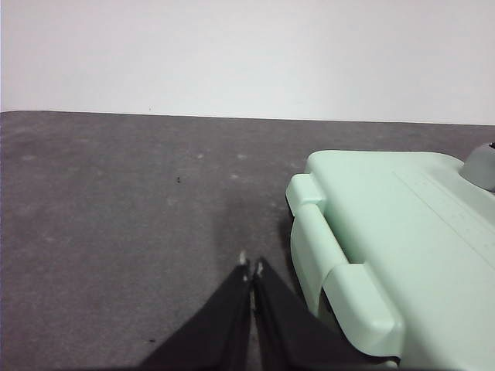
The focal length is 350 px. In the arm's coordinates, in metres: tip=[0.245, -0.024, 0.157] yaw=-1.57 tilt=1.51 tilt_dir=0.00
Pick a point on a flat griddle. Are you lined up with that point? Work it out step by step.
Flat griddle: pixel (386, 232)
Going straight down, the gripper lands: below the image
Gap right in the image ≈ 0.090 m
Gap up in the image ≈ 0.104 m
Image right, in the arm's axes = (cos(yaw), sin(yaw)) = (cos(-1.57), sin(-1.57)) = (0.001, -1.000)
Image up, in the arm's axes = (-sin(yaw), cos(yaw)) = (1.000, 0.001)
Move = gap right * image right + gap up * image up = 0.090 * (0.001, -1.000) + 0.104 * (1.000, 0.001) = (0.104, -0.090) m
Goal = tip + move = (0.245, -0.024) + (0.104, -0.090) = (0.349, -0.114) m
Length of the move = sqrt(0.104^2 + (-0.090)^2) = 0.138 m
Lined up (within 0.02 m)? 0.138 >= 0.02, so no
